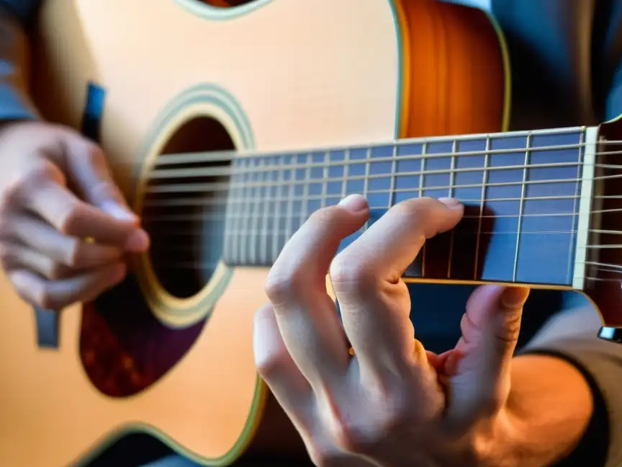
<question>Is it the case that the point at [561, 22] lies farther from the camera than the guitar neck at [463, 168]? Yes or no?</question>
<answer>Yes.</answer>
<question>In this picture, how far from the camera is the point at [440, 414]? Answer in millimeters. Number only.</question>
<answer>326</answer>
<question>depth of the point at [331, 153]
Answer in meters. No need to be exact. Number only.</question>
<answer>0.39</answer>
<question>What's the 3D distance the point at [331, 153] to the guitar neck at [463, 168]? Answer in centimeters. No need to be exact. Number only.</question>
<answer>8</answer>
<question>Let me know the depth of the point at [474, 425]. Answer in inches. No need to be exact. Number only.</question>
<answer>13</answer>
